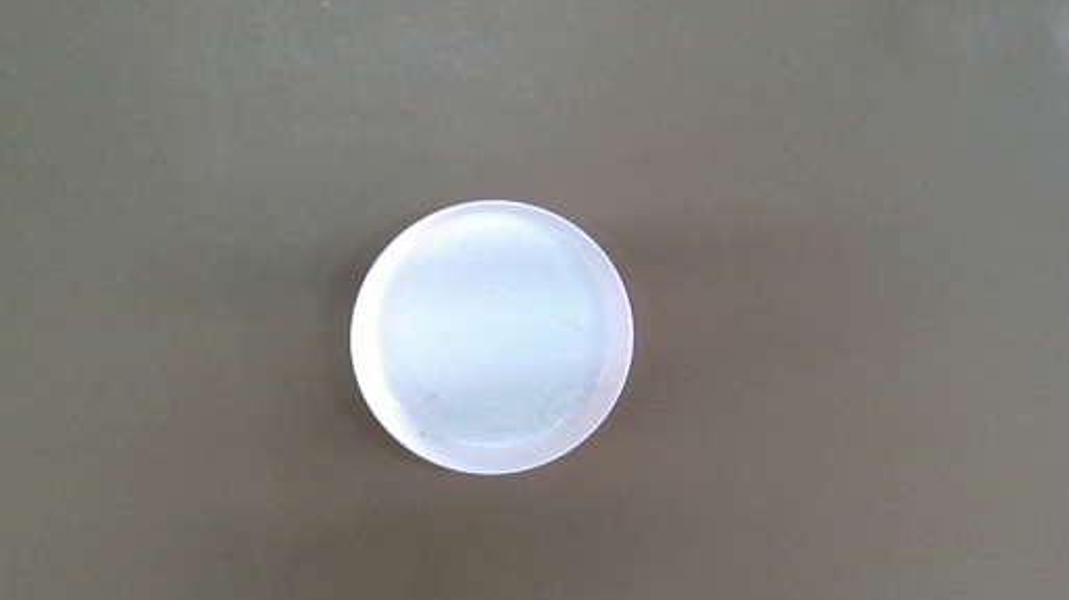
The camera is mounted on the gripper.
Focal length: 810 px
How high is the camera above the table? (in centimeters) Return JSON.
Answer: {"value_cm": 52.8}
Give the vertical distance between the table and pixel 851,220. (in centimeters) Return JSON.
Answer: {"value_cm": 0.0}
